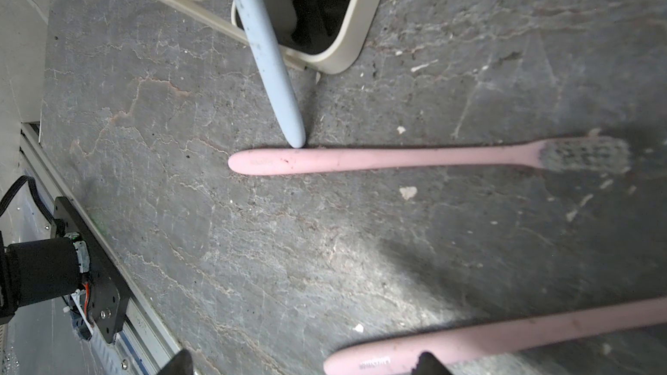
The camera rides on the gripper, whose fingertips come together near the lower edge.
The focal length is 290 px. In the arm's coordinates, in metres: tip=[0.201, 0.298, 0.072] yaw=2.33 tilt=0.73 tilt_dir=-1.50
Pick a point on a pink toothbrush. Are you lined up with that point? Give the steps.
Pink toothbrush: pixel (593, 153)
Spot straight below the gripper: (380, 303)
Error right in the image ≈ 0.076 m
Error up in the image ≈ 0.066 m
Image right, in the arm's axes = (cos(yaw), sin(yaw)) = (cos(2.33), sin(2.33)) = (-0.688, 0.725)
Image up, in the arm's axes = (-sin(yaw), cos(yaw)) = (-0.725, -0.688)
Move = error right × image right + error up × image up = 0.076 × (-0.688, 0.725) + 0.066 × (-0.725, -0.688) = (-0.100, 0.010) m
Goal = tip + move = (0.201, 0.298) + (-0.100, 0.010) = (0.101, 0.308) m
Length of the move = √((-0.100)² + 0.010²) = 0.100 m
Lined up (within 0.02 m)? 0.100 ≥ 0.02, so no
